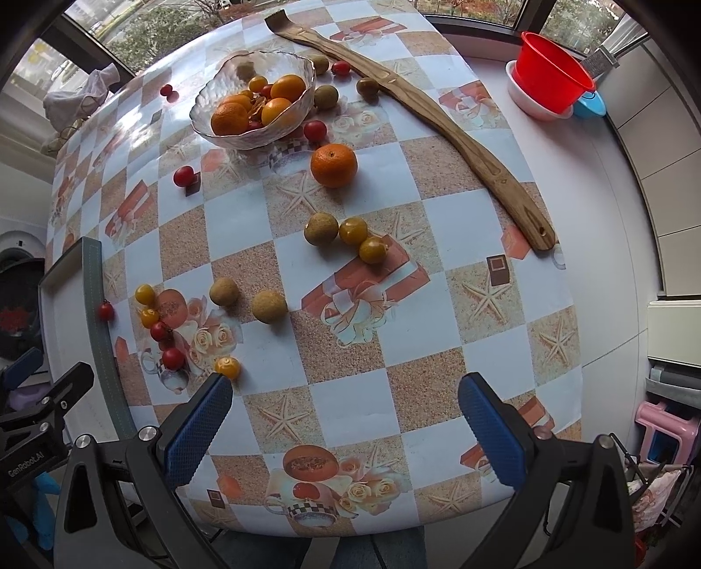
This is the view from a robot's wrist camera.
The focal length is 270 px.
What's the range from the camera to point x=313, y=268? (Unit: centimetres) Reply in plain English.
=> The distance from the camera to point x=313, y=268 is 22 cm.
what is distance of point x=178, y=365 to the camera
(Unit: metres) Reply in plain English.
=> In camera coordinates, point x=178, y=365 has a depth of 0.22 m.
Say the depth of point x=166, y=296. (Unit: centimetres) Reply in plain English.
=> The z-distance from the camera to point x=166, y=296 is 23 cm.
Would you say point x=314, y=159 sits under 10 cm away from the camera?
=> No.
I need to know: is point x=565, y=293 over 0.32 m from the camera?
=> No.
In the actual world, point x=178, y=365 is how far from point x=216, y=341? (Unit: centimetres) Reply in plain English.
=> Measured in 3D, the distance from point x=178, y=365 to point x=216, y=341 is 5 cm.
